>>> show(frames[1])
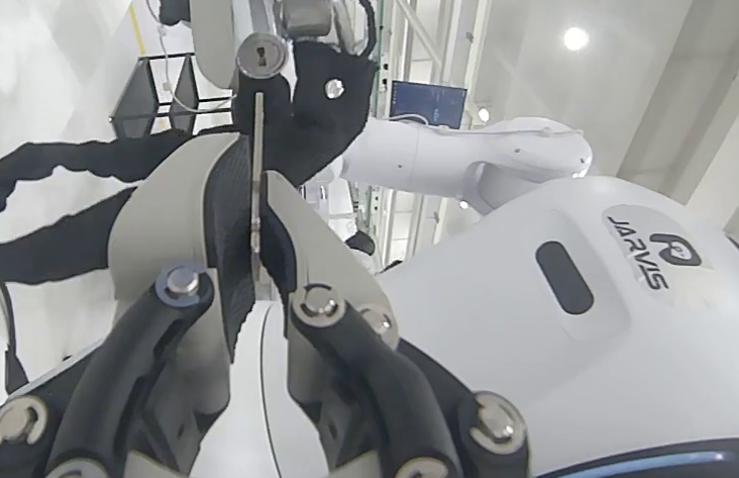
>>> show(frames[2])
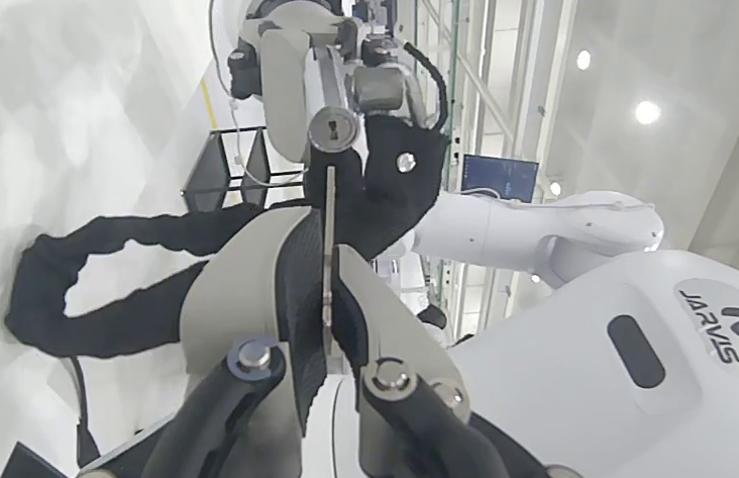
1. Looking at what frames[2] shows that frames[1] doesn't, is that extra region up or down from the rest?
up
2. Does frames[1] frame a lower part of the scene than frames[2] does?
yes
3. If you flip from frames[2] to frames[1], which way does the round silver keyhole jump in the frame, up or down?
up
